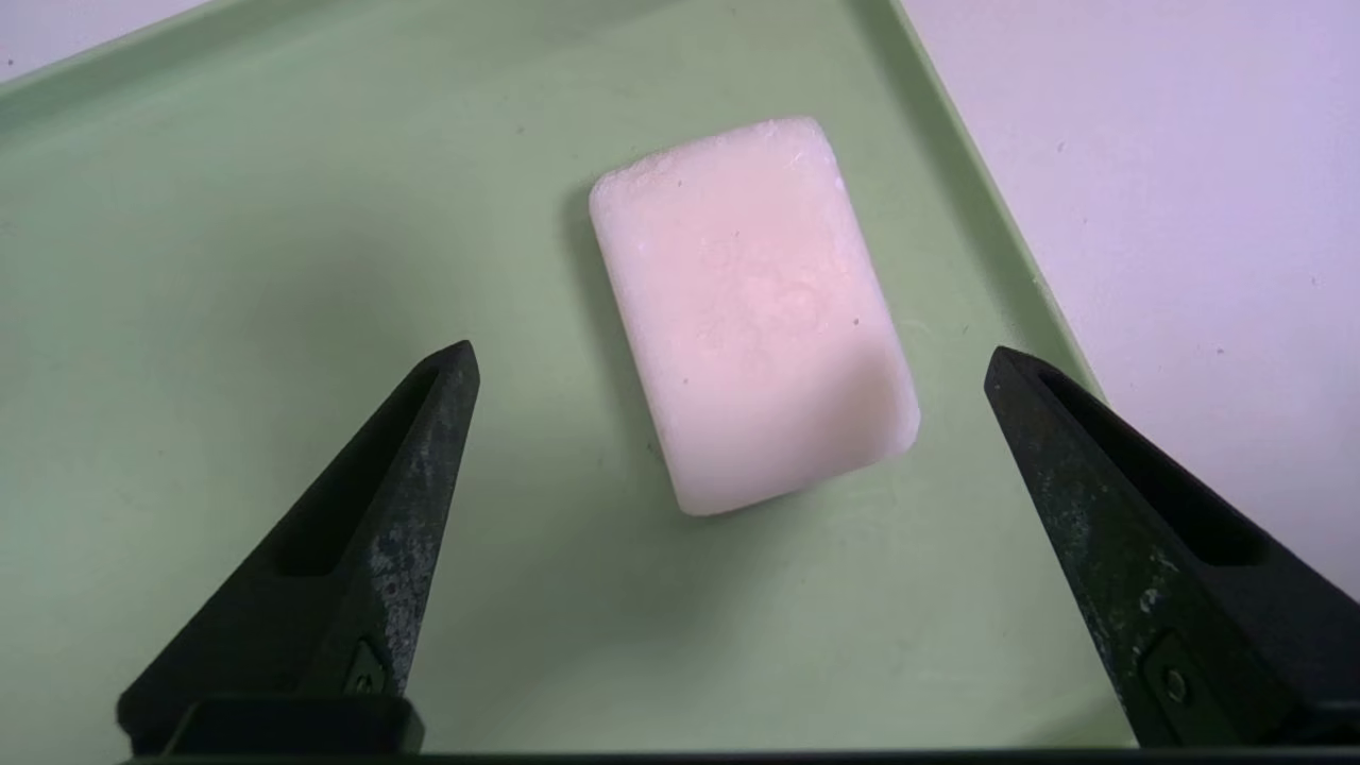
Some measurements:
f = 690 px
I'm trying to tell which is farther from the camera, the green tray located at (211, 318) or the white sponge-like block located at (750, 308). The green tray
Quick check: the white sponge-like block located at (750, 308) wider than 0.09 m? Nope
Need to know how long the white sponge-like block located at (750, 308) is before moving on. ~82 mm
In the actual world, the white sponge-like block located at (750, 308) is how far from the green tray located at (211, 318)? ~140 mm
